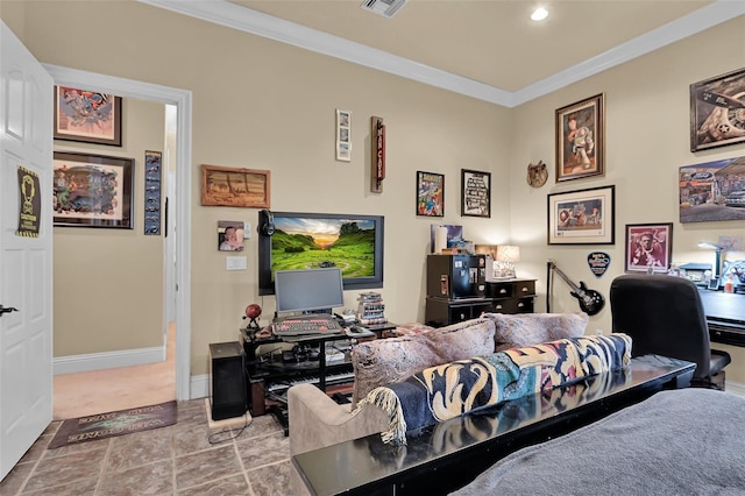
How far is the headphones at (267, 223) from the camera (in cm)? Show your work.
Edges: (266, 209), (266, 236)
True span: about 23.7 cm
Span in pixels = 236 - 209 = 27 px
Focal length: about 390 px
Distance from the camera = focal length * true span / span in pixels = 390 * 23.7 / 27 = 342.3 cm
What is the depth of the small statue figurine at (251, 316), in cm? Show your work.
Edges: (252, 303), (252, 329)
True span: about 21.0 cm
Span in pixels = 329 - 303 = 26 px
Distance from the camera = focal length * true span / span in pixels = 390 * 21.0 / 26 = 315.0 cm
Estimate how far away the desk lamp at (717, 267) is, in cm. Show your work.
Edges: (706, 242), (717, 289)
True span: about 41.1 cm
Span in pixels = sqrt((717 - 706)^2 + (289 - 242)^2) = 48 px
Distance from the camera = focal length * true span / span in pixels = 390 * 41.1 / 48 = 333.9 cm
